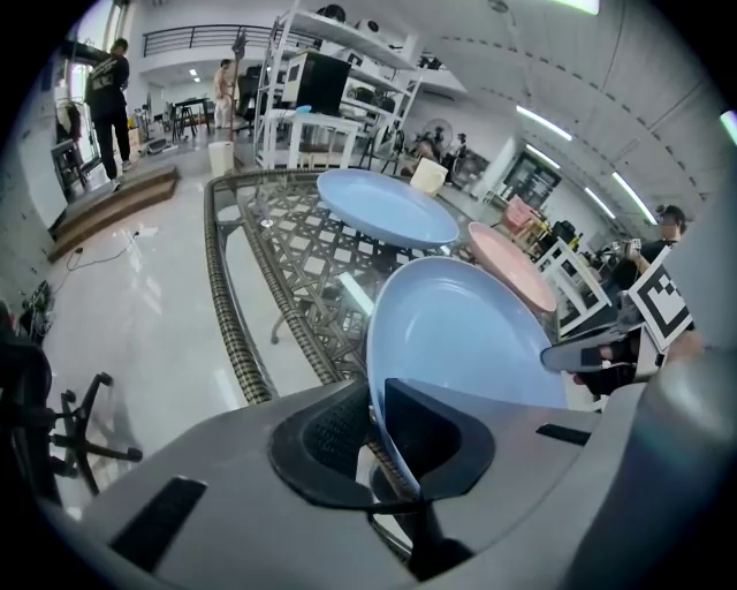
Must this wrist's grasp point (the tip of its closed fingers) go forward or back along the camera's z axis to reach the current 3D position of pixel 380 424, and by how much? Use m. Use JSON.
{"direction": "back", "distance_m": 0.023}

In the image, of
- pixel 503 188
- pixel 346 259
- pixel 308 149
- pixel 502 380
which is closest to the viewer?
pixel 502 380

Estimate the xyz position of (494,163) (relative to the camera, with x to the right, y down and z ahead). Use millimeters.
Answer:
(3346, -3635, 3584)

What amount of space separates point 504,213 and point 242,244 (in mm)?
3872

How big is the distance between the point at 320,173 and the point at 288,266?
0.294 meters

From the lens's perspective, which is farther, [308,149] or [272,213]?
[308,149]

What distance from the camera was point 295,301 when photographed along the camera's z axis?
6.09 inches

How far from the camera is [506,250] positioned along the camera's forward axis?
378 mm

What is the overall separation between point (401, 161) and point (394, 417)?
8.251 feet

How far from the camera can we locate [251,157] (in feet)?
5.504

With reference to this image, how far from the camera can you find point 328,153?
1453 mm

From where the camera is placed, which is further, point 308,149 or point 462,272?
point 308,149

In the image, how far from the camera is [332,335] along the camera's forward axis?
0.148 m

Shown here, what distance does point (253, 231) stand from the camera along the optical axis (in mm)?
186

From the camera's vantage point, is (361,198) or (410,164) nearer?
(361,198)

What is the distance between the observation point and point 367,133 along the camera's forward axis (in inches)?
75.33

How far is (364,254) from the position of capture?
0.224m

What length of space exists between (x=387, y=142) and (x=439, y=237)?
2.298 m

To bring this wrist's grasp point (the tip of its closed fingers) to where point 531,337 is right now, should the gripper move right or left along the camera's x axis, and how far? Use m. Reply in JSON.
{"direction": "right", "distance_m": 0.167}

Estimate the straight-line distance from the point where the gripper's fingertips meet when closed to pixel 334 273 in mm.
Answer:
121

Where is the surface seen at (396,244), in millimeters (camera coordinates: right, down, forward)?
(30, -65, 227)

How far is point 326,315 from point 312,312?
1.3 centimetres

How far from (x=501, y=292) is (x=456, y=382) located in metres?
0.108

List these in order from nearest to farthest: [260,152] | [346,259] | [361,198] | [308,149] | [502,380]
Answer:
1. [502,380]
2. [346,259]
3. [361,198]
4. [308,149]
5. [260,152]

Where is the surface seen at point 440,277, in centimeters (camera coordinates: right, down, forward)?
(6.6, -1.6, 16.7)

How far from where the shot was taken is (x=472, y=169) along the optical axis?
3955mm

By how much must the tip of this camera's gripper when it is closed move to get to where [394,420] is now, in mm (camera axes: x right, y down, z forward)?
(4, 19, -23)
